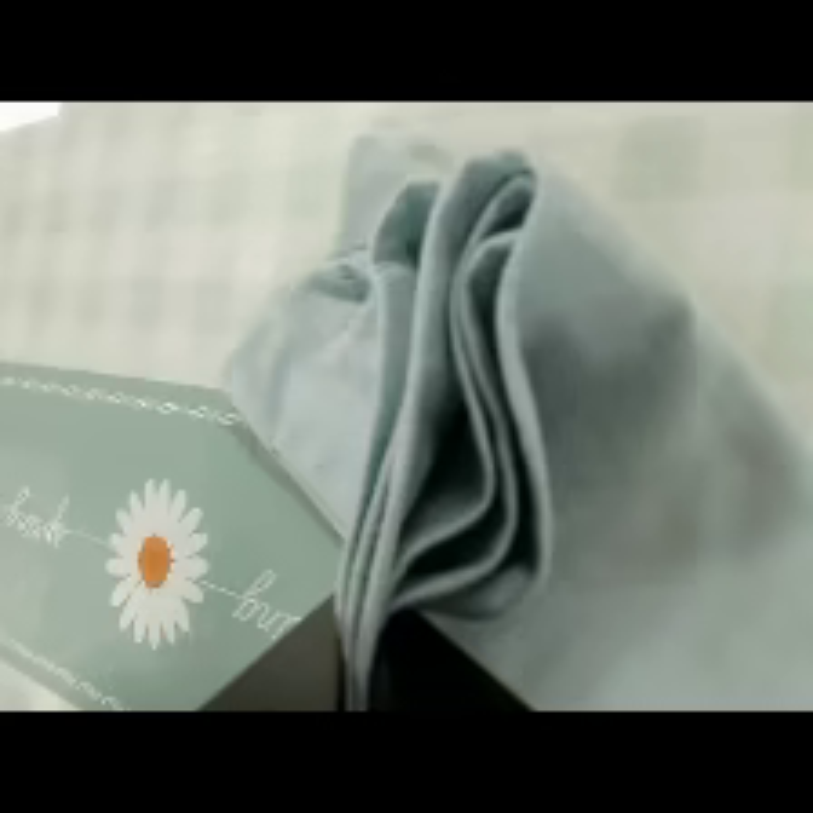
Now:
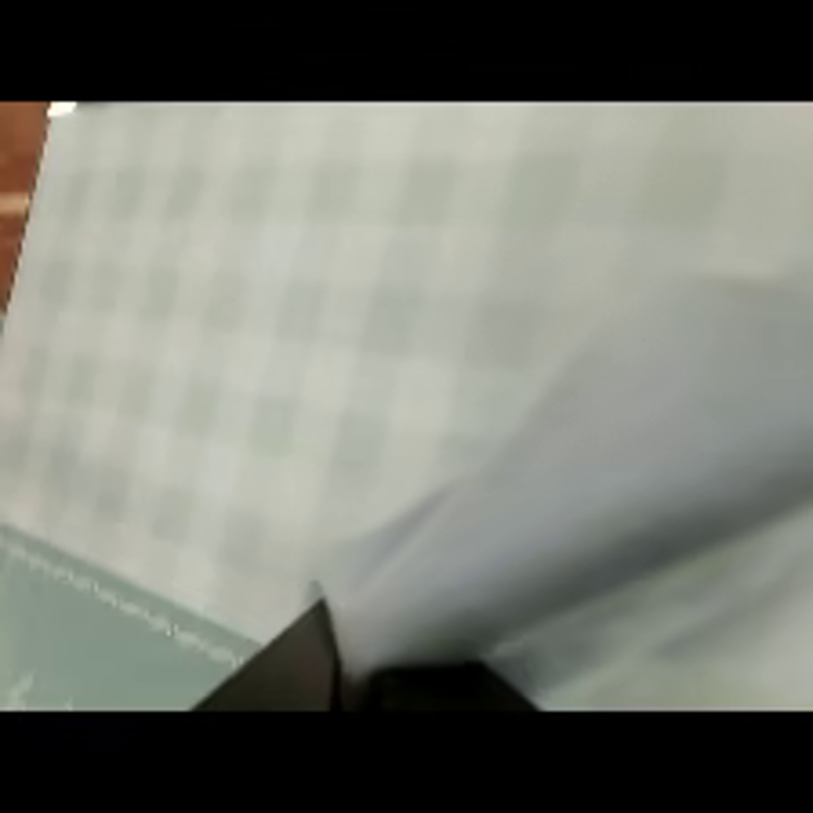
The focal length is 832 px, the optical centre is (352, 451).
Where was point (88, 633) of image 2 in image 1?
[79, 436]
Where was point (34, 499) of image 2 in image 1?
[24, 331]
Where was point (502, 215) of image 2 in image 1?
out of view
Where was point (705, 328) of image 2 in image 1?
out of view
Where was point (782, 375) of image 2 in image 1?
out of view
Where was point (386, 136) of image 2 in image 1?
out of view
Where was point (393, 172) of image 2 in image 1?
out of view
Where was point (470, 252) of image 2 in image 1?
out of view
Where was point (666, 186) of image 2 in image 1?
out of view
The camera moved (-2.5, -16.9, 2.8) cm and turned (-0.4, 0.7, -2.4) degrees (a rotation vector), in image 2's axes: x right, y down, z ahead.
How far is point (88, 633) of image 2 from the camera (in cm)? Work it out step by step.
Match in image 1: (79, 436)
Lens distortion: small
Corrected for the turn = (79, 436) rotated by (0.4, -0.7, 2.4) degrees = (69, 418)
Disparity in y = 418 − 633 = -215 px
Pixels from centre = 418 − 451 = -33 px
Depth = (focal length × move down − pixels from centre × move ahead) / disparity = (832 × (-16.9) − (-33) × 2.8) / (-215) = (-14060.8 − (-92.4)) / (-215) = -13968.4 / (-215) = 65.0 cm
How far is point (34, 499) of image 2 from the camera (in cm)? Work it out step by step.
Match in image 1: (24, 331)
Lens distortion: small
Corrected for the turn = (24, 331) rotated by (0.4, -0.7, 2.4) degrees = (17, 311)
Disparity in y = 311 − 499 = -188 px
Pixels from centre = 311 − 451 = -140 px
Depth = (focal length × move down − pixels from centre × move ahead) / disparity = (832 × (-16.9) − (-140) × 2.8) / (-188) = (-14060.8 − (-392)) / (-188) = -13668.8 / (-188) = 72.7 cm
